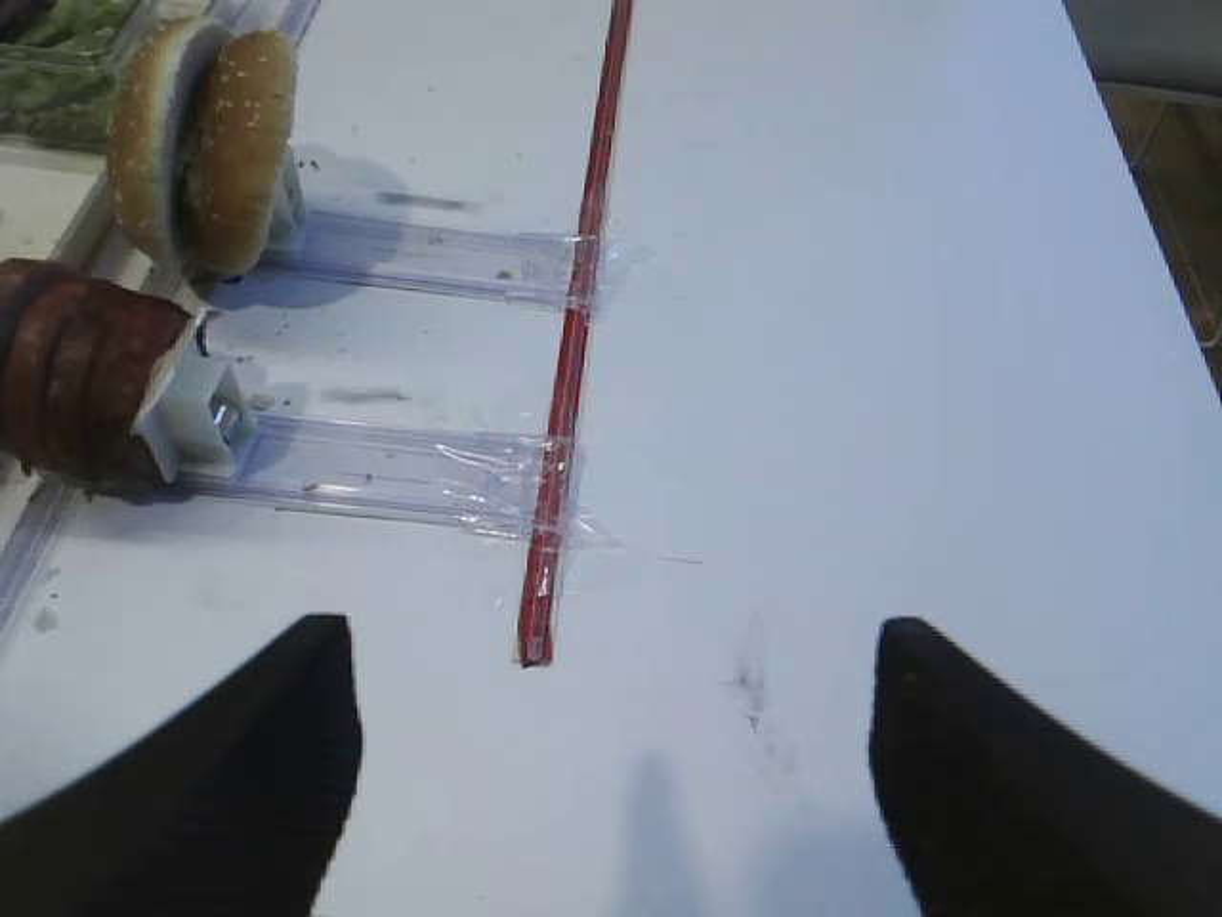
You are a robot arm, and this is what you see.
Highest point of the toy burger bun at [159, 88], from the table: 0.098 m.
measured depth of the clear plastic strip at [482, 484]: 0.333 m.
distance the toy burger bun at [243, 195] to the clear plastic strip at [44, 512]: 0.125 m.
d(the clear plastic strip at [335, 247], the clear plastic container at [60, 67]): 0.153 m.
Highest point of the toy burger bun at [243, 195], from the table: 0.093 m.
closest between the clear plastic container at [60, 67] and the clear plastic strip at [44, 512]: The clear plastic strip.
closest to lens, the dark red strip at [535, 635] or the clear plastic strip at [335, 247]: The dark red strip.
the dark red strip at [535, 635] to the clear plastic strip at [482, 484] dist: 0.061 m.
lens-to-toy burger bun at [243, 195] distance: 0.317 m.
